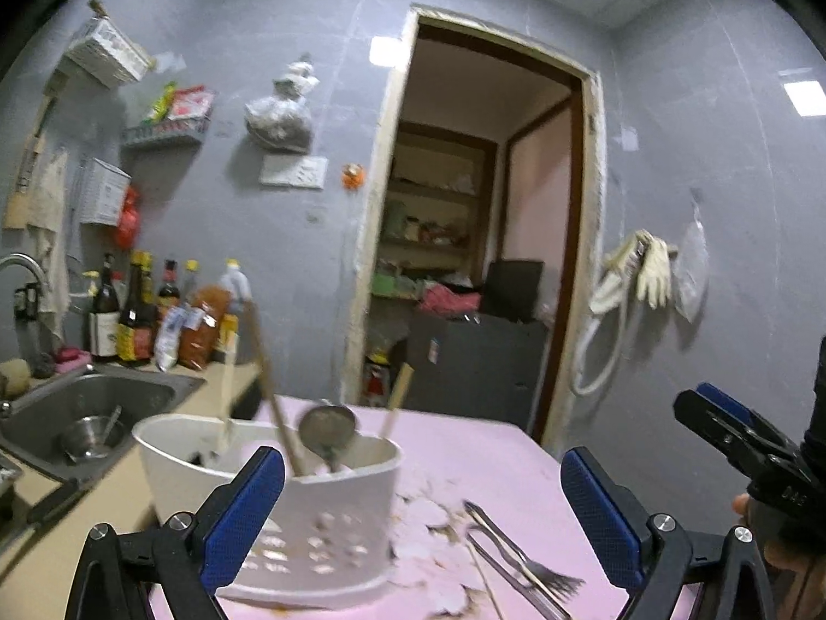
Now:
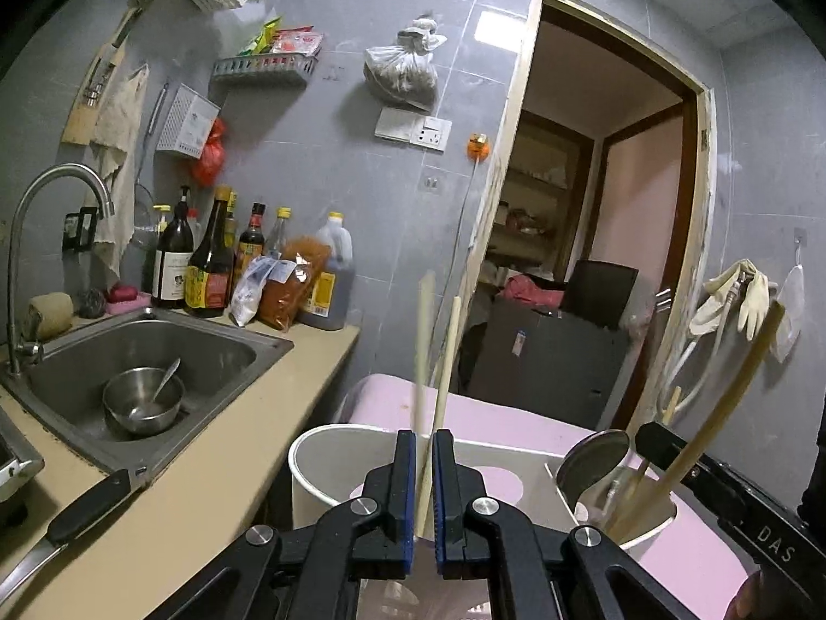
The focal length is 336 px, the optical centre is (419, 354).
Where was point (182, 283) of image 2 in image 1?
[114, 340]
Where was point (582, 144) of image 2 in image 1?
[486, 148]
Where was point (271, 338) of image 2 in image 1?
[188, 378]
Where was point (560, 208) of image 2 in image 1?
[471, 213]
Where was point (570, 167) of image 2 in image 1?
[476, 173]
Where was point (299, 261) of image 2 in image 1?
[205, 308]
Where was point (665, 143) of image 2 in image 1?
[561, 133]
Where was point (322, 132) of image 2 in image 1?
[217, 187]
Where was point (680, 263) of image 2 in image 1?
[576, 246]
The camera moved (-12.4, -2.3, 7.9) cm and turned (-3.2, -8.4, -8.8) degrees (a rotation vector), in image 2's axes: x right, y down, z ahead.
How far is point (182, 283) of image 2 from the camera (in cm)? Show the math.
In image 1: (114, 340)
Lens distortion: too large to triangulate
Estimated depth ~ 55.5 cm
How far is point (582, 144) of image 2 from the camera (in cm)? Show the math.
In image 1: (486, 148)
Lens distortion: too large to triangulate
Estimated depth ~ 169.9 cm
